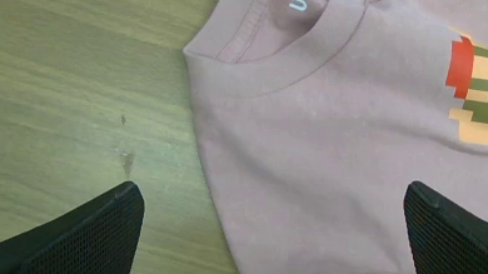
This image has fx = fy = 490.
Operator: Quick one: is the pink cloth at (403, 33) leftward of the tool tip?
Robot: Nope.
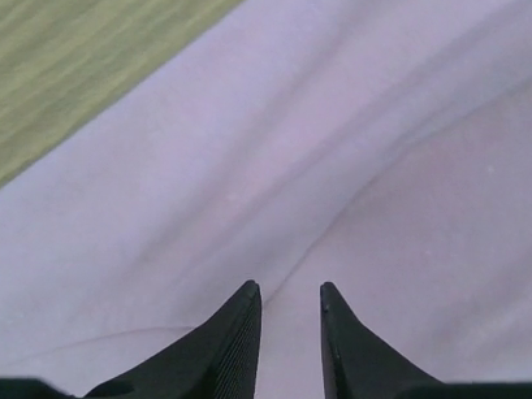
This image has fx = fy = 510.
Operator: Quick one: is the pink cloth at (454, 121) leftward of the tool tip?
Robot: Nope.
